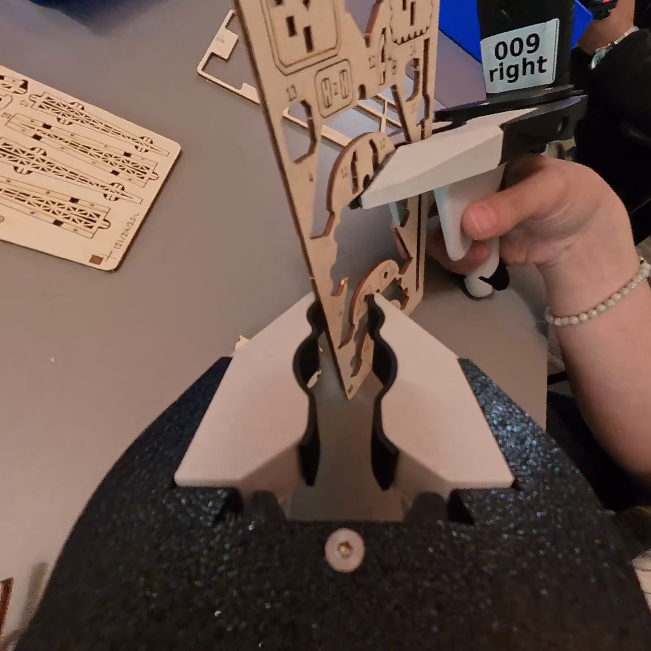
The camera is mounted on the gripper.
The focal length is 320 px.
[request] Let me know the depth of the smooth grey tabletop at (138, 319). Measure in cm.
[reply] 15.1 centimetres
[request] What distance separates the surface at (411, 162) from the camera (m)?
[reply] 0.119 metres
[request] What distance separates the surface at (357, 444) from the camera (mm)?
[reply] 163 millimetres
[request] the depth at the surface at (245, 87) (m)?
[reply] 0.233 metres
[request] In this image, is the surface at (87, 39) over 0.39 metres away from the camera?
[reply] no
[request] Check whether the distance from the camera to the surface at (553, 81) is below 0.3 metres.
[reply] yes
